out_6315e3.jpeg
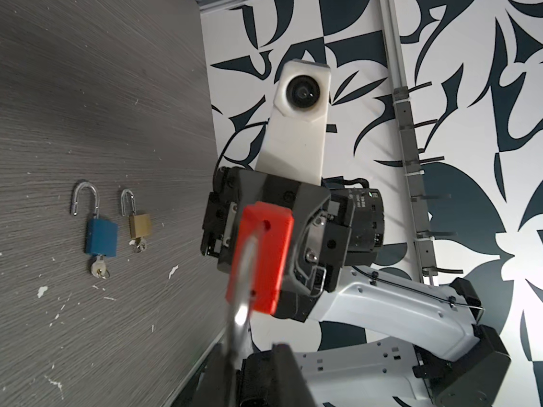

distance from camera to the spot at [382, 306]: 35 cm
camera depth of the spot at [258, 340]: 86 cm
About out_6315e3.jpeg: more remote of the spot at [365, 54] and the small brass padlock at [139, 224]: The spot at [365, 54]
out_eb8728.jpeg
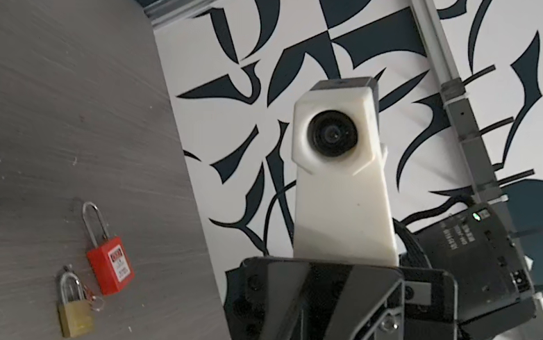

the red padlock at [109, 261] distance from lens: 44 cm
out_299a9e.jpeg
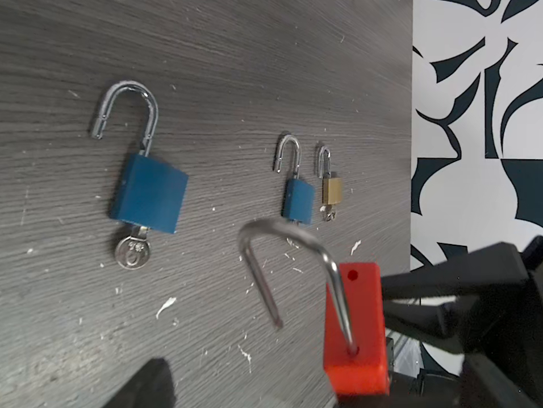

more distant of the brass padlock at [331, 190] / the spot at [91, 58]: The brass padlock at [331, 190]
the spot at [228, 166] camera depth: 29 cm
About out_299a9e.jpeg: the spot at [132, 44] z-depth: 22 cm
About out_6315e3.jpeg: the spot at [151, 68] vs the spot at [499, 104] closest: The spot at [151, 68]
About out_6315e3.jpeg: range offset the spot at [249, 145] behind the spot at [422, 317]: 48 cm
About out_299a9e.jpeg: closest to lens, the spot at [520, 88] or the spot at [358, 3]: The spot at [358, 3]
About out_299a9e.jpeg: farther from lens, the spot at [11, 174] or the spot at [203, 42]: The spot at [203, 42]
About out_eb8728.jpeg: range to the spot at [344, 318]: 17 cm
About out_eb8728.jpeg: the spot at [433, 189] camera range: 78 cm
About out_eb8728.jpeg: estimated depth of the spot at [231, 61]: 88 cm
